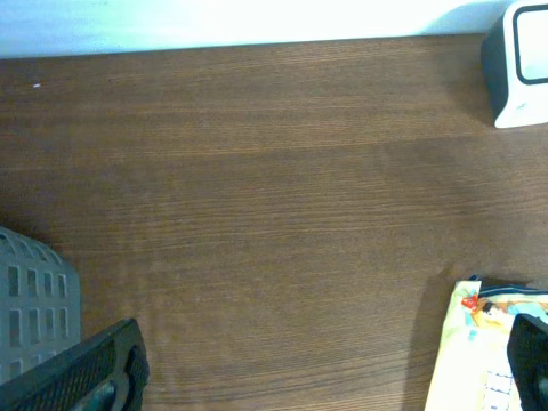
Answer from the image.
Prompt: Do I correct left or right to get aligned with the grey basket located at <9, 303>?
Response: Left

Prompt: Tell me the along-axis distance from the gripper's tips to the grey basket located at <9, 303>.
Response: ~153 mm

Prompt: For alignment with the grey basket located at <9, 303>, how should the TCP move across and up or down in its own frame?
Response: 251 mm left, 122 mm down

